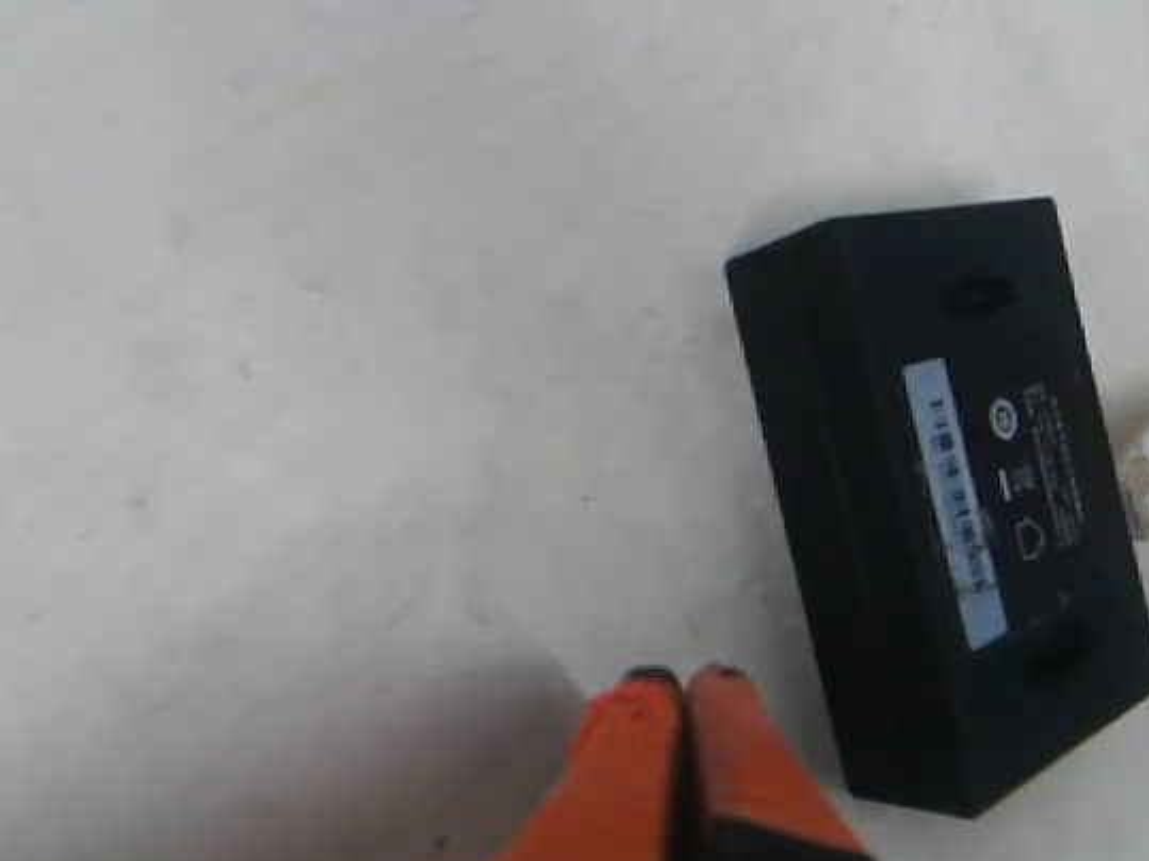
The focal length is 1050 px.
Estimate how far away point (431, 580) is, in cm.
12.0
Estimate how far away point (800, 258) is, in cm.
13.6
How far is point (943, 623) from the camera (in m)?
0.14
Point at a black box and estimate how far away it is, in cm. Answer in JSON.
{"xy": [941, 457], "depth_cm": 14.1}
